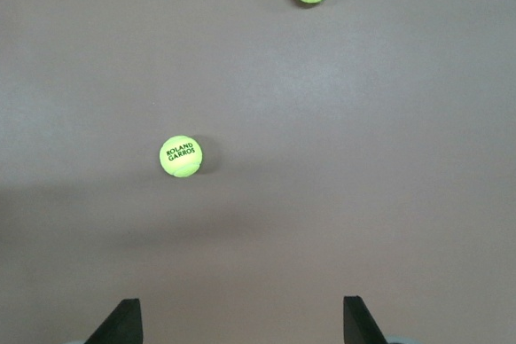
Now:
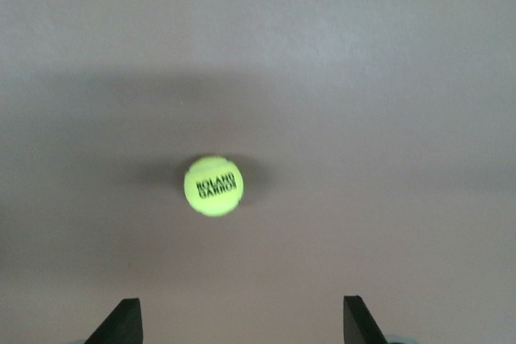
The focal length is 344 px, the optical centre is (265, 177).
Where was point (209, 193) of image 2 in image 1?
[175, 156]
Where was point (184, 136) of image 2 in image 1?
[159, 127]
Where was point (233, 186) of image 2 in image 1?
[192, 151]
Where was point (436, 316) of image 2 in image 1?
[376, 246]
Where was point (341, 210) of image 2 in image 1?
[280, 166]
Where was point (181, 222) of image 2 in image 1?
[164, 192]
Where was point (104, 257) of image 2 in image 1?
[111, 228]
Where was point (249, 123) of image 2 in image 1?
[202, 111]
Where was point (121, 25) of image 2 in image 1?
[109, 57]
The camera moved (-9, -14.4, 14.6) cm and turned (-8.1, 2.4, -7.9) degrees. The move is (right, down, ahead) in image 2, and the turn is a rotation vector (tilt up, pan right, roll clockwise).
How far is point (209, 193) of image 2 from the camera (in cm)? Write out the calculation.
Same point in image 1: (175, 156)
Lens distortion: small
Without the rotation = (175, 156) rotated by (8.1, -2.4, 7.9) degrees = (165, 92)
Parallax in y = 92 − 193 = -101 px
Pixels from centre = 92 − 177 = -85 px
Depth = (focal length × move down − pixels from centre × move ahead) ÷ parallax = (344 × (-14.4) − (-85) × 14.6) ÷ (-101) = (-4953.6 − (-1241)) ÷ (-101) = -3712.6 ÷ (-101) = 36.8 cm
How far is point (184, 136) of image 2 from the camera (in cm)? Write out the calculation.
Same point in image 1: (159, 127)
Lens distortion: small
Without the rotation = (159, 127) rotated by (8.1, -2.4, 7.9) degrees = (151, 59)
Parallax in y = 59 − 136 = -77 px
Pixels from centre = 59 − 177 = -118 px
Depth = (focal length × move down − pixels from centre × move ahead) ÷ parallax = (344 × (-14.4) − (-118) × 14.6) ÷ (-77) = (-4953.6 − (-1722.8)) ÷ (-77) = -3230.8 ÷ (-77) = 42.0 cm
